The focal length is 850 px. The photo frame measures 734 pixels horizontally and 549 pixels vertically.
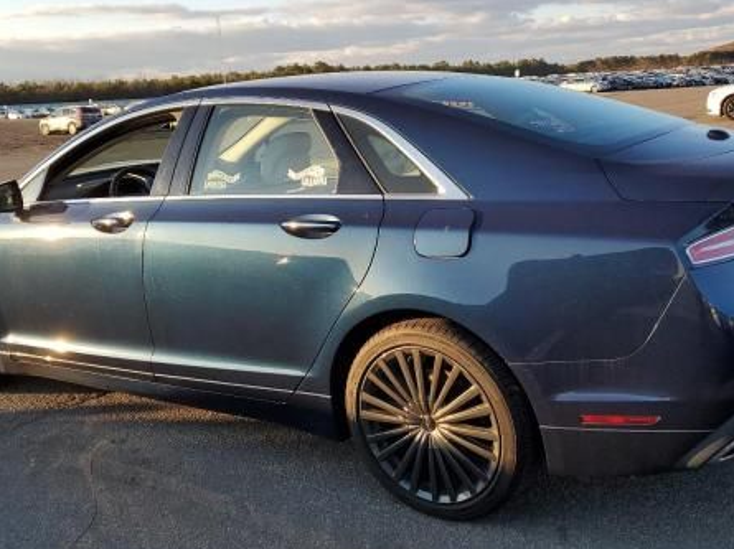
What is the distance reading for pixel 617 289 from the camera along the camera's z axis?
2.66m

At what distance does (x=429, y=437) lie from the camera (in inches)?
125

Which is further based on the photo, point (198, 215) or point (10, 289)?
point (10, 289)

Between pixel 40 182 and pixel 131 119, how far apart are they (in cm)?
69

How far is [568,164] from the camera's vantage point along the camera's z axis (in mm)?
2893

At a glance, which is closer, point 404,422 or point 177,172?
point 404,422

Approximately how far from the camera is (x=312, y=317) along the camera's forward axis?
130 inches

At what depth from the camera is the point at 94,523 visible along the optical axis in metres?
3.36

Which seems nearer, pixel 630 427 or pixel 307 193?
pixel 630 427

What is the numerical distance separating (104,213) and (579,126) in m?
2.21

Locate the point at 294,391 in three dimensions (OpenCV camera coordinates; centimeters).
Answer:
(-29, 47, 346)

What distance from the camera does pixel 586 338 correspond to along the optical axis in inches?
107

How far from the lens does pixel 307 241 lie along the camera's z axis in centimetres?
329

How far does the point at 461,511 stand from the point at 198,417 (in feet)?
5.61

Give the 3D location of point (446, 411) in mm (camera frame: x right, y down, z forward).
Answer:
(288, 496, 3084)

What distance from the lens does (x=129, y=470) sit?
12.5ft

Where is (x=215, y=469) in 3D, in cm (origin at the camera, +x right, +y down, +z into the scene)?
(-66, 85, 375)

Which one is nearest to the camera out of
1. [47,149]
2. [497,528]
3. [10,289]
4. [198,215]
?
[497,528]

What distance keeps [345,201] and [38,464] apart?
1934 millimetres

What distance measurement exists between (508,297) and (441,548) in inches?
36.6

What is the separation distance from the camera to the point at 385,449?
330 centimetres

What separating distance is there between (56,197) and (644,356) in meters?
3.18

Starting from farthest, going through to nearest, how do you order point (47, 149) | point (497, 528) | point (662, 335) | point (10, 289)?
point (47, 149), point (10, 289), point (497, 528), point (662, 335)
